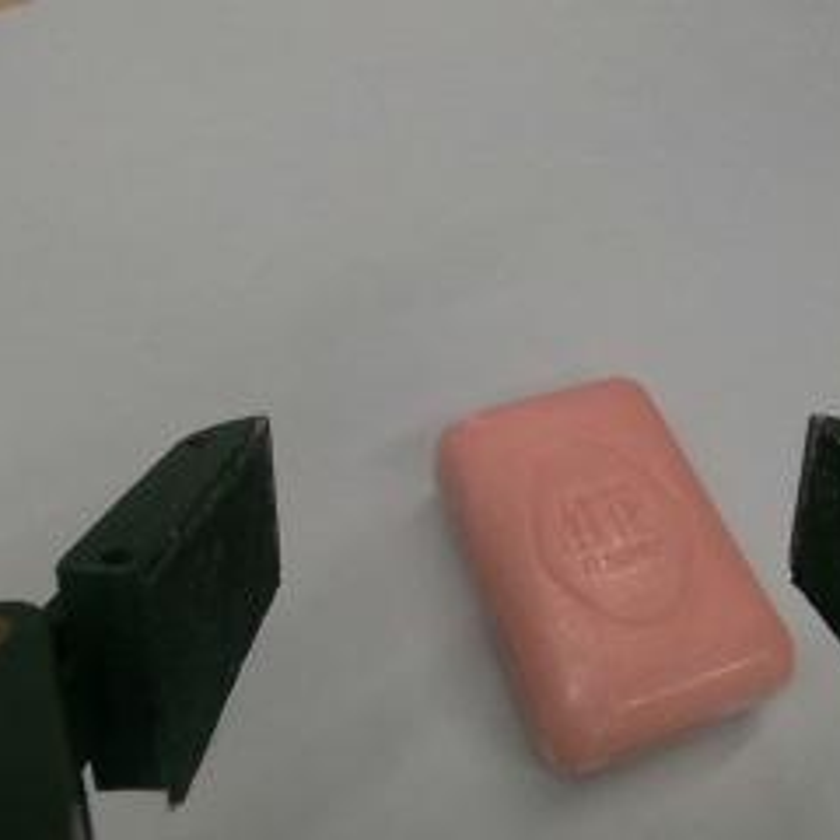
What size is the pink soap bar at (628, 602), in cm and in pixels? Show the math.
True size ≈ 7.4 cm
Endpoints: (544, 398), (680, 728)
Apparent size = √((680 - 544)² + (728 - 398)²) = 357 px
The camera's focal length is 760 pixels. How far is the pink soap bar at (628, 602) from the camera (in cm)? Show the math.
Distance = focal length × true size / apparent size = 760 × 7.4 / 357 = 15.8 cm
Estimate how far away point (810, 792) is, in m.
0.157
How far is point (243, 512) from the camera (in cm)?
8.7
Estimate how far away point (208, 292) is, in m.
0.226
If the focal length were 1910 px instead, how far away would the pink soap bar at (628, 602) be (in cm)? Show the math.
Distance = focal length × true size / apparent size = 1910 × 7.4 / 357 = 39.6 cm
